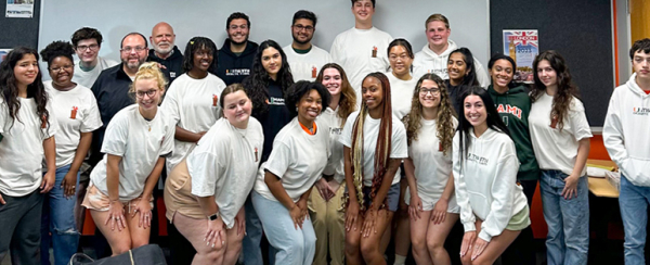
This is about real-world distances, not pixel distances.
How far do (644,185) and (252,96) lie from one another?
219cm

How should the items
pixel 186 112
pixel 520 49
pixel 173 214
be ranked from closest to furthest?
1. pixel 173 214
2. pixel 186 112
3. pixel 520 49

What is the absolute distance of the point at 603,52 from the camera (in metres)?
3.79

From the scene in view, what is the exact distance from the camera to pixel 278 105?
2977 millimetres

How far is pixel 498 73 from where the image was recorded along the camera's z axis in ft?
9.28

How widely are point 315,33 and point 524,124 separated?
180cm

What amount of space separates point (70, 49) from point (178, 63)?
658 mm

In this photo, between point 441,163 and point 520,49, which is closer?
point 441,163

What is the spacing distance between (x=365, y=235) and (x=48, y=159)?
5.96ft

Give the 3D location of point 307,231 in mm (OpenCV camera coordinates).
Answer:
(-95, 534, 2658)

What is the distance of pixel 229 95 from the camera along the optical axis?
2.45m

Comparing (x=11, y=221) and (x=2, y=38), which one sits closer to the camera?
(x=11, y=221)

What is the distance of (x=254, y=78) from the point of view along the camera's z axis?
2.98m

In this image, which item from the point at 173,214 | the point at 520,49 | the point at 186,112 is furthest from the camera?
the point at 520,49

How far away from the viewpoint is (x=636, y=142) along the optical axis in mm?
2592

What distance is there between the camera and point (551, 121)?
106 inches

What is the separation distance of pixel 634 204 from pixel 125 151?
270 cm

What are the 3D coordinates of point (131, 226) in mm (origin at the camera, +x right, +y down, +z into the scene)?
(-1006, 488, 2599)

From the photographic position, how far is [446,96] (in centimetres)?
272

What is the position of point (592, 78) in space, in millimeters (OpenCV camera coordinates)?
(2088, -419, 3786)

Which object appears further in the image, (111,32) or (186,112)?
(111,32)

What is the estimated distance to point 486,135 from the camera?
247 cm

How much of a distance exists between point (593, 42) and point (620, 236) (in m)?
1.52
